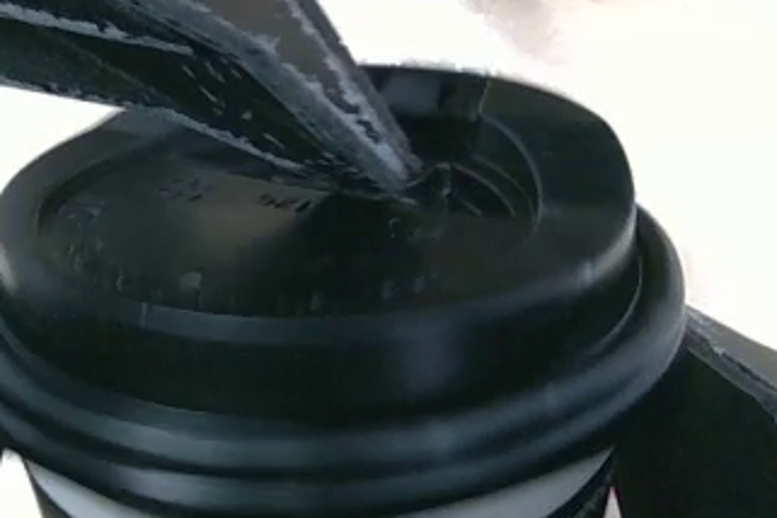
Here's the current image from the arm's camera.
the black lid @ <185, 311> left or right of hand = Left
